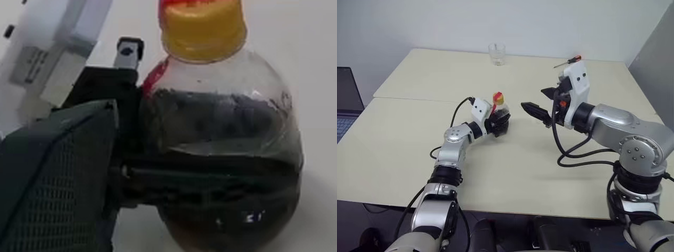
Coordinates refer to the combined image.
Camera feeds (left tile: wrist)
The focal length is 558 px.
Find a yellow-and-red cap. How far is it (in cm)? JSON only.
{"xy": [202, 16], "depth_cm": 19.4}
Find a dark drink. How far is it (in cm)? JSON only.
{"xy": [234, 228], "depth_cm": 23.9}
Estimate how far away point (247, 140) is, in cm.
22.3
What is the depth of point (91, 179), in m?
0.089
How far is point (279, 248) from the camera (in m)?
0.293
